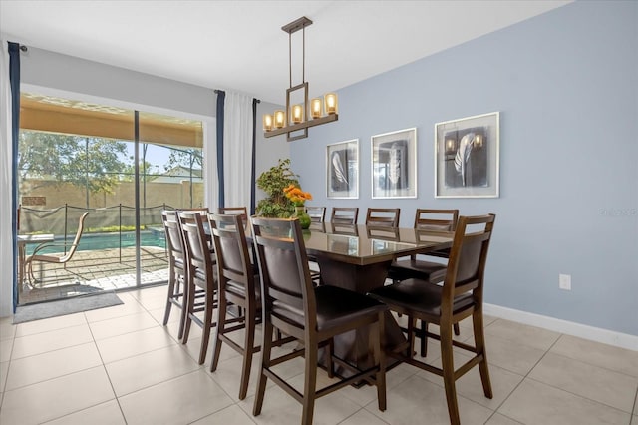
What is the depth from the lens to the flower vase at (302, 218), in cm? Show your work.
Edge pixels: (296, 206), (307, 229)
Physical span across the line of sight ≈ 21.1 cm
Span in pixels = √((307 − 296)² + (229 − 206)²) = 25 px
Focal length ≈ 330 px
Distance from the camera = focal length × physical span / span in pixels = 330 × 21.1 / 25 = 278.5 cm
